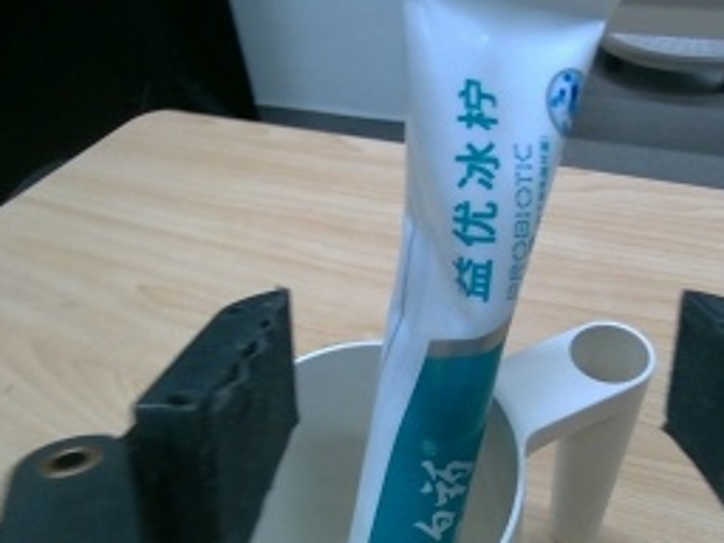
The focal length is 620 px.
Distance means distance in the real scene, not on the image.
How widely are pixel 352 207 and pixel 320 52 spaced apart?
1241 mm

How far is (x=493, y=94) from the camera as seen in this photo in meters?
0.088

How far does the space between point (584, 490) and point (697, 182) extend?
4.434 feet

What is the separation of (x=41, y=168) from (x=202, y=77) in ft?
1.302

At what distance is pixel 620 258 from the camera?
31.7 cm

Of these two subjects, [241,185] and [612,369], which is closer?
[612,369]

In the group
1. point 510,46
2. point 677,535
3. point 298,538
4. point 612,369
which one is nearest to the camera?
point 510,46

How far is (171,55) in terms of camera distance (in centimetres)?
135.9

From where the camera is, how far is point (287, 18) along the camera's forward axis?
150.8 cm

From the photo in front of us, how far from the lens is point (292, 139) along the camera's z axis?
18.48 inches

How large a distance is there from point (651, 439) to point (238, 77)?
1419mm

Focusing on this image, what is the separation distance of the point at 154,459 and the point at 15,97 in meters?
1.465

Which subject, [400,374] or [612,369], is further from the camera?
[612,369]

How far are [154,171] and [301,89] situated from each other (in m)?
1.233

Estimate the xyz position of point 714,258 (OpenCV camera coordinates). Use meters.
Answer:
(0.185, -0.007, 0.305)

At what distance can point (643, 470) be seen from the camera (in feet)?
0.737

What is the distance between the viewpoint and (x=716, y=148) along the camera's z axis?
55.11 inches

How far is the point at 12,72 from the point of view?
129.6 cm

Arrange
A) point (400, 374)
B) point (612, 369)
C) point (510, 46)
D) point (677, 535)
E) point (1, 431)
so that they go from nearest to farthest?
1. point (510, 46)
2. point (400, 374)
3. point (612, 369)
4. point (677, 535)
5. point (1, 431)

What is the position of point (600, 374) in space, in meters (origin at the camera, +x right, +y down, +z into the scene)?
(0.064, 0.028, 0.159)

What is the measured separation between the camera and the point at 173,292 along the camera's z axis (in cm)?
35.3

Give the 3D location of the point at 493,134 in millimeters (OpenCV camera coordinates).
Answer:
(19, -20, 89)
